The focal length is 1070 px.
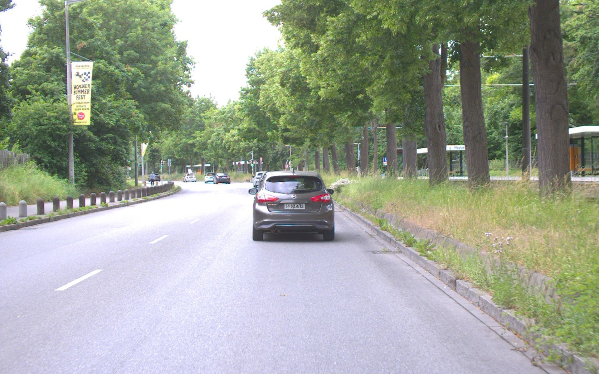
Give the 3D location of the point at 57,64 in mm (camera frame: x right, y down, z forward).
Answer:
(-14597, -7163, 65098)

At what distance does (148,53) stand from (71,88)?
52.4 ft

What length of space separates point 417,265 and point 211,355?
8.82 metres

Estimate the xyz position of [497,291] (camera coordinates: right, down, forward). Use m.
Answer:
(2.16, 1.16, 11.53)

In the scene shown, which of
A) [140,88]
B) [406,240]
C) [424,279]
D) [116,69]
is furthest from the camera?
[140,88]

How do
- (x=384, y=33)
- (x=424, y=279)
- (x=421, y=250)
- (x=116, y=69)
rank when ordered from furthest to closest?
(x=116, y=69)
(x=384, y=33)
(x=421, y=250)
(x=424, y=279)

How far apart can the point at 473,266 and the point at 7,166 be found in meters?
42.3

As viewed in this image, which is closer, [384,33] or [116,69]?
[384,33]

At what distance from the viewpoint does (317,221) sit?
2188 cm

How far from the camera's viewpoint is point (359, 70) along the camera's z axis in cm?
3042

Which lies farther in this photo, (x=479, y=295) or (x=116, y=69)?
(x=116, y=69)

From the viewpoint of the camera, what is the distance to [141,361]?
8.51 m

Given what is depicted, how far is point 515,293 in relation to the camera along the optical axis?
34.8ft

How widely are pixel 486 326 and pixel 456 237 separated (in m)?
7.02

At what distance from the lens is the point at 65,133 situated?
5988 cm

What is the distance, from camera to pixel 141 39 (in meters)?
78.7

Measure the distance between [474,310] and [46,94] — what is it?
53617 mm

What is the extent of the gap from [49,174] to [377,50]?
31476 millimetres

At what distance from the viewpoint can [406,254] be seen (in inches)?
779

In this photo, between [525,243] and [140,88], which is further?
[140,88]

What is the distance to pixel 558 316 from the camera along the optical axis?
29.5ft

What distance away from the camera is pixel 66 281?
570 inches

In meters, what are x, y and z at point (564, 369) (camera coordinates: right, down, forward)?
(2.07, 1.43, 8.29)
